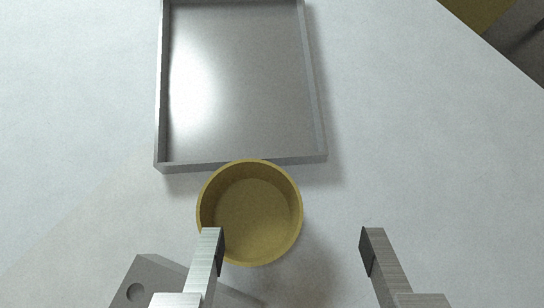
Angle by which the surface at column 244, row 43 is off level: 0°
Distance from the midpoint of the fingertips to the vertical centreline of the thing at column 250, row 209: 5 centimeters
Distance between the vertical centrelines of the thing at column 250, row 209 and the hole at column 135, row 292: 16 centimeters
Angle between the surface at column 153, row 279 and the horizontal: 0°
